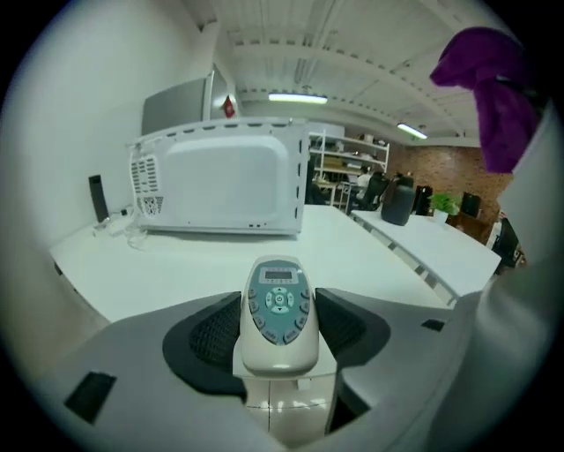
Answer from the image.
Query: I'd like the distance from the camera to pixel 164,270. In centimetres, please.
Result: Maybe 19.0 cm.
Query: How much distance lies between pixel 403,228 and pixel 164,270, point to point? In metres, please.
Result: I'd say 0.768 m.
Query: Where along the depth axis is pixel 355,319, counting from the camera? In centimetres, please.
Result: Somewhere near 5.1 cm.
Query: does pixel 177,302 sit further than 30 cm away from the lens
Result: no
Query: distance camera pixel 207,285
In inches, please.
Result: Estimated at 7.0 in.
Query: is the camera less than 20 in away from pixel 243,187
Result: yes
